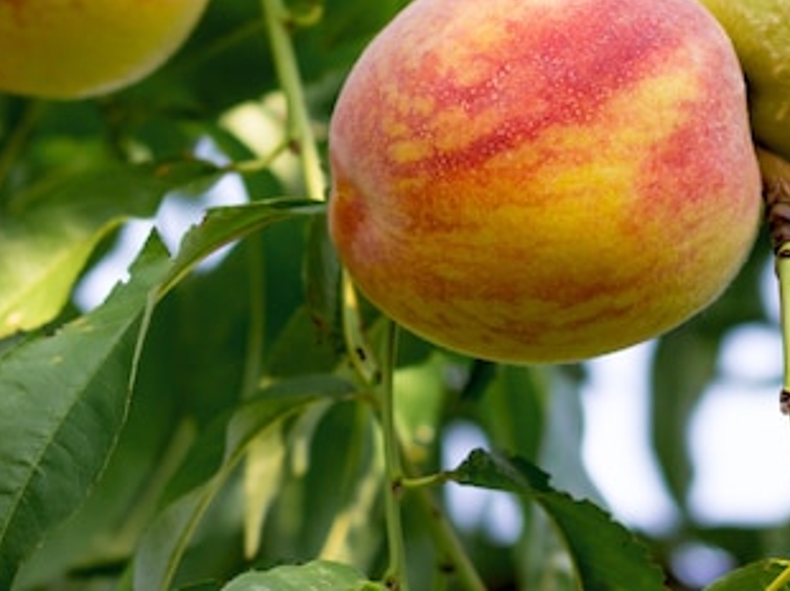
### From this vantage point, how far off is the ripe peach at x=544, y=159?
48.0 cm.

